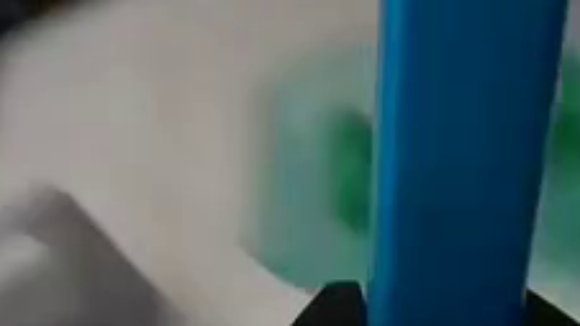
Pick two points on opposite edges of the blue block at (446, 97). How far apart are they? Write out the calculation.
Actual size ≈ 1.5 cm
Opposite edges: (378, 94), (552, 102)
Size in pixels = √((552 − 378)² + (102 − 94)²) = 174 px
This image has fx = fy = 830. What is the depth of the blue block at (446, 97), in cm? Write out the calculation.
Depth = focal length × actual size ÷ size in pixels = 830 × 1.5 ÷ 174 = 7.2 cm
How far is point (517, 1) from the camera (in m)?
0.068
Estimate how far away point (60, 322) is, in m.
0.471
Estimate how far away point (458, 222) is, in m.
0.076
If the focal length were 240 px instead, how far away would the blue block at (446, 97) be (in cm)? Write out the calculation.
Depth = focal length × actual size ÷ size in pixels = 240 × 1.5 ÷ 174 = 2.1 cm
